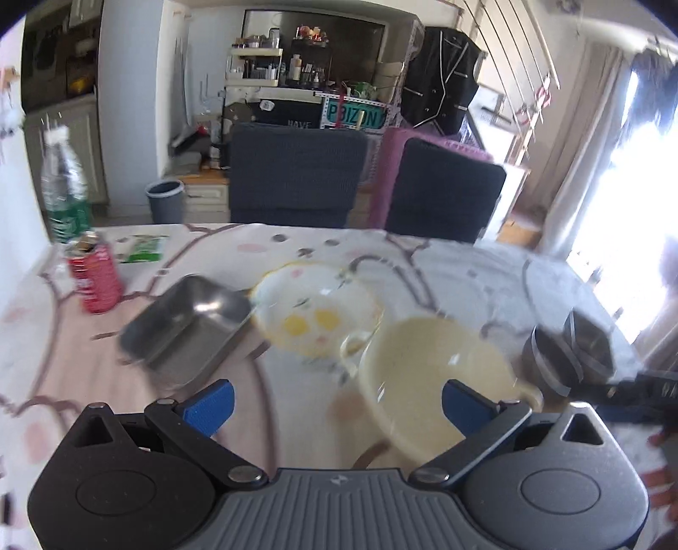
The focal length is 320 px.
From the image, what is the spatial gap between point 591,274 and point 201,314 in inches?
125.70

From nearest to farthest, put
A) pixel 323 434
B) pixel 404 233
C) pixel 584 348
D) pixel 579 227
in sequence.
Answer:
pixel 323 434
pixel 584 348
pixel 404 233
pixel 579 227

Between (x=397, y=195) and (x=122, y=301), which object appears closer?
(x=122, y=301)

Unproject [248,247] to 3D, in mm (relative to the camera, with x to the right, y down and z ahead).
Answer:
(-144, -100, 491)

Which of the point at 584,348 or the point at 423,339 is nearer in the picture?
the point at 423,339

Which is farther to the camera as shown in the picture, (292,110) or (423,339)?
(292,110)

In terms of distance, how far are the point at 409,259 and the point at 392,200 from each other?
597mm

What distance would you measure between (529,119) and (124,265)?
2.563m

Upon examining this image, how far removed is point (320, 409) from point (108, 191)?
91.12 inches

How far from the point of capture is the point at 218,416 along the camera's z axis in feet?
0.390

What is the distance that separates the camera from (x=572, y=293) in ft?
1.961

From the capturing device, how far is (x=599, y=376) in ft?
1.220

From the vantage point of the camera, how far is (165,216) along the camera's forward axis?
171.8cm

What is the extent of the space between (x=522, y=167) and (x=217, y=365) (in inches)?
102.90

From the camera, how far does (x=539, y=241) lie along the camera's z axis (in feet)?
8.243

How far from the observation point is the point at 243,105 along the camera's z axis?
1.620 metres

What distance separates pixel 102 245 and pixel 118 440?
0.354 metres

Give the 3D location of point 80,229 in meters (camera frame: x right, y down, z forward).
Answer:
(-0.369, -0.115, 0.332)

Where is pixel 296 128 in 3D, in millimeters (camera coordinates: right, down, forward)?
(-114, -499, 766)

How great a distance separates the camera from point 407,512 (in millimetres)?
49

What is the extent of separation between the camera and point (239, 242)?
495 millimetres

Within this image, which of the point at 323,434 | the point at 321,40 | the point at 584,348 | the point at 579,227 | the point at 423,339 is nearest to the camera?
the point at 323,434

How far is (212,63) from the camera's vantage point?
165.1 cm
